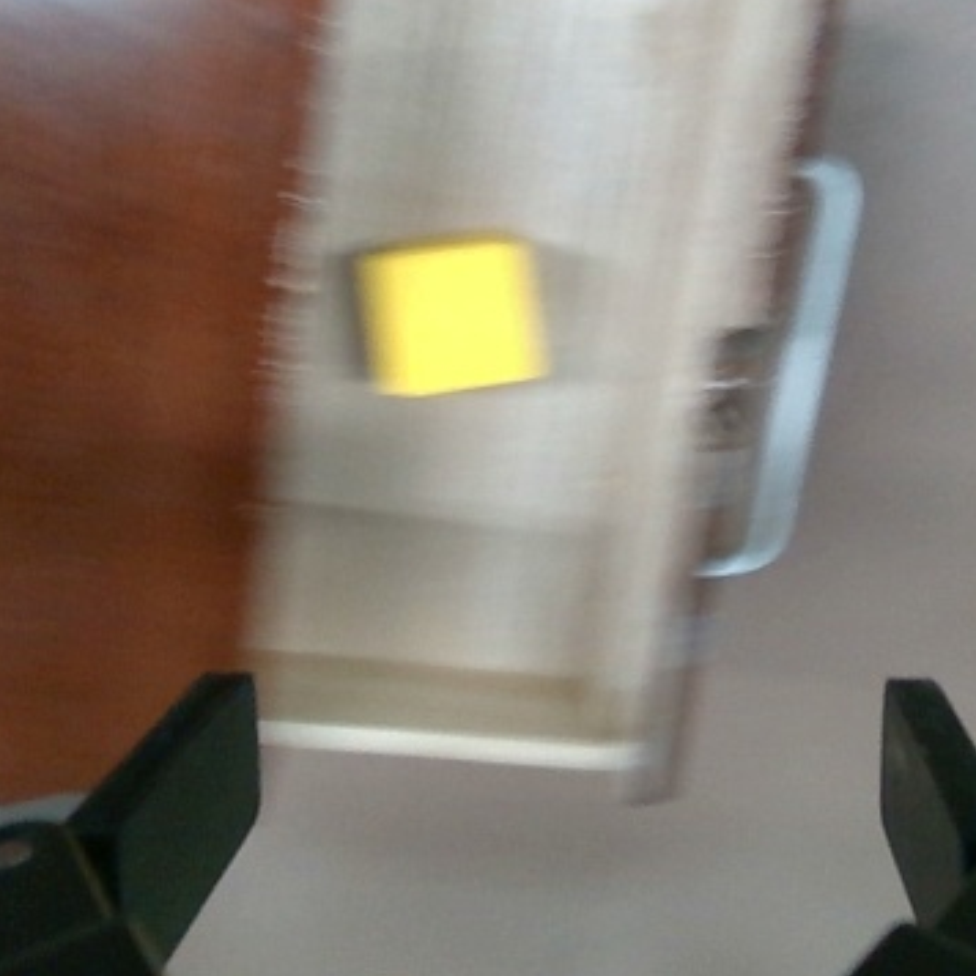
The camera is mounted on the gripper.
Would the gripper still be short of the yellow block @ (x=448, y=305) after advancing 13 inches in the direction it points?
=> No.
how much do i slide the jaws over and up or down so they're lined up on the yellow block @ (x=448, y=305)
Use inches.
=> 2.1 inches left, then 2.1 inches up.
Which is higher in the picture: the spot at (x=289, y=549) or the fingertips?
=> The spot at (x=289, y=549).
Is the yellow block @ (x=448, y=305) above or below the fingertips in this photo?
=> Above.
